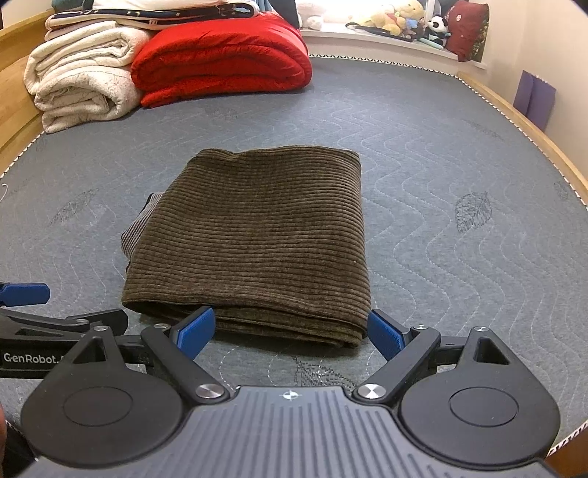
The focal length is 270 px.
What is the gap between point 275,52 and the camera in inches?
26.84

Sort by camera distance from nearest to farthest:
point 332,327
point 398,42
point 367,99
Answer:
point 332,327 < point 367,99 < point 398,42

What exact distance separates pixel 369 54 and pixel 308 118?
0.846m

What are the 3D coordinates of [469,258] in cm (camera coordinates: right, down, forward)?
(29.0, 1.2, 37.0)

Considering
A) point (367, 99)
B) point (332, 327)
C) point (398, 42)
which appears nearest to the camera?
point (332, 327)

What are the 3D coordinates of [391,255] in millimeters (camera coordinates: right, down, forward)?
(151, 7, 379)

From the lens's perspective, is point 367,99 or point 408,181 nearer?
point 408,181

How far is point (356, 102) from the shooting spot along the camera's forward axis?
2.458ft

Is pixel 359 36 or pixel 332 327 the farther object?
pixel 359 36

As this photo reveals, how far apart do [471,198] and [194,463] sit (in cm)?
59.5

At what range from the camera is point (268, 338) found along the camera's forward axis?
0.995 ft

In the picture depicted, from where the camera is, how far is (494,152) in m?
0.598

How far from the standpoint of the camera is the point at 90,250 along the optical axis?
390 mm

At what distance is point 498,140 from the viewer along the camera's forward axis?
658mm

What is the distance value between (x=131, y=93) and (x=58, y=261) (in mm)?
695

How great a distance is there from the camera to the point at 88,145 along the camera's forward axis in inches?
26.13

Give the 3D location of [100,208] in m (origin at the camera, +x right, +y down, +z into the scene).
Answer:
(-0.377, -0.085, 0.463)

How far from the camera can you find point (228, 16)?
2.207 ft

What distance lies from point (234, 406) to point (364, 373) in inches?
10.15

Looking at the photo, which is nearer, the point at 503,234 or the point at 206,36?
the point at 503,234

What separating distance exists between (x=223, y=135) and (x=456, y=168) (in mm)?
556

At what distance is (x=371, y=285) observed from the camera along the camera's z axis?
0.347 m

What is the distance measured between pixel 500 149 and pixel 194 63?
0.988 meters
